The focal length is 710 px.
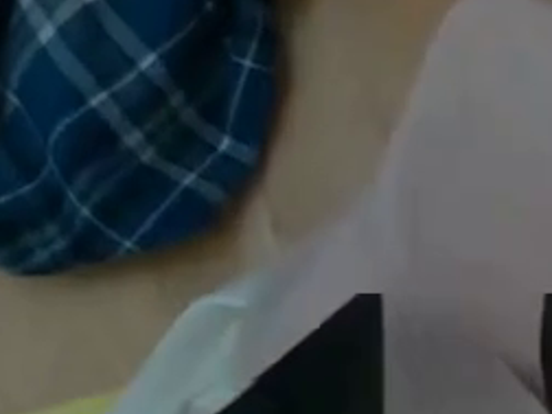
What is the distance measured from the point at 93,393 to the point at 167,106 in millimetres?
95

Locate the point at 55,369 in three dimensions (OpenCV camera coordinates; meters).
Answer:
(-0.069, 0.052, 0.244)

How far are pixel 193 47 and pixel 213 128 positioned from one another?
26 mm

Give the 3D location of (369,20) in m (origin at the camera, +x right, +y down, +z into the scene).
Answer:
(0.032, -0.063, 0.240)

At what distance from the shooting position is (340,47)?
0.241 meters

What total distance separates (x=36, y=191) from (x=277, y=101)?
0.260 ft

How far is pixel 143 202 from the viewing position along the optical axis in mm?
222

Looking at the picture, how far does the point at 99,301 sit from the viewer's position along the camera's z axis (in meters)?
0.244

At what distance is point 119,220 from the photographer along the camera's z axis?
22.0cm

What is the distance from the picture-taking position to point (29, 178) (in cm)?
23.1

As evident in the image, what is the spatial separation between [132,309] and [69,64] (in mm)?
79

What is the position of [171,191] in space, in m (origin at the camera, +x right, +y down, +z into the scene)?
(-0.030, -0.005, 0.224)

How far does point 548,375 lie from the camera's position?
0.096 metres

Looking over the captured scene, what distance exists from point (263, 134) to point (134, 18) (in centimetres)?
5.2

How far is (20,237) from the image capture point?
227 millimetres

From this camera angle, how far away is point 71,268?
227mm

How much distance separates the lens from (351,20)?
24.1 centimetres
